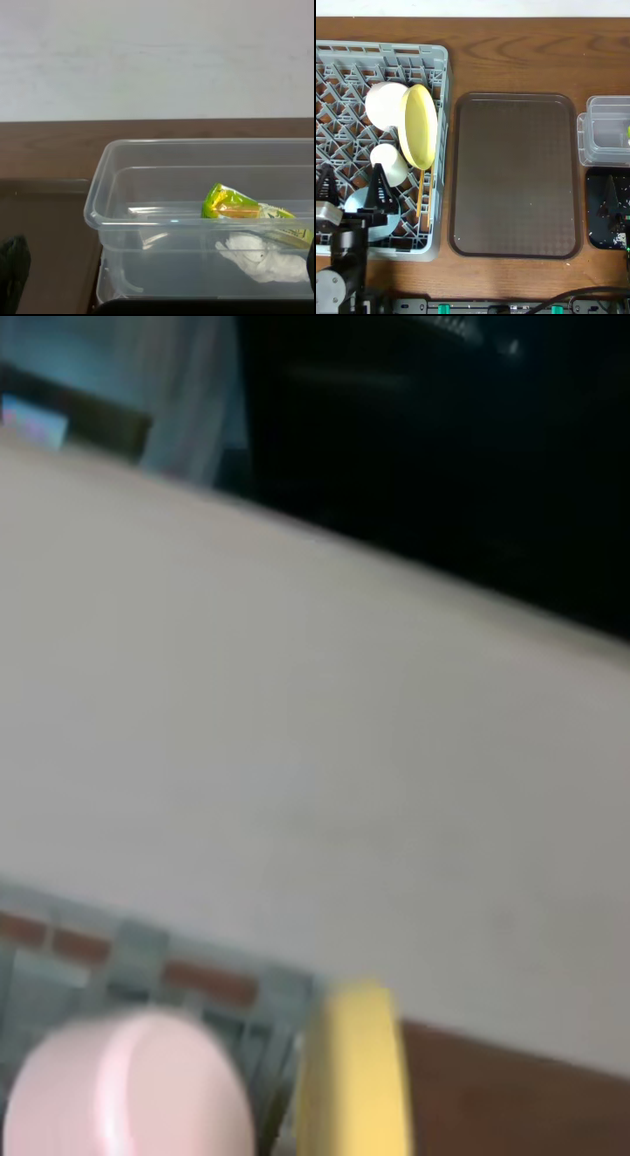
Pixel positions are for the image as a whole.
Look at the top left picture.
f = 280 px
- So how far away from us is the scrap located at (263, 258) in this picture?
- 0.252 meters.
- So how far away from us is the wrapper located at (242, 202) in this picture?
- 0.275 meters.
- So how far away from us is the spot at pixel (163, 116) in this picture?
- 0.624 meters.
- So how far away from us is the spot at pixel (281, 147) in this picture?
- 0.306 meters.
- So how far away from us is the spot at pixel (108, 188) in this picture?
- 0.264 meters.
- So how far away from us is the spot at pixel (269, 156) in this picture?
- 0.314 meters.
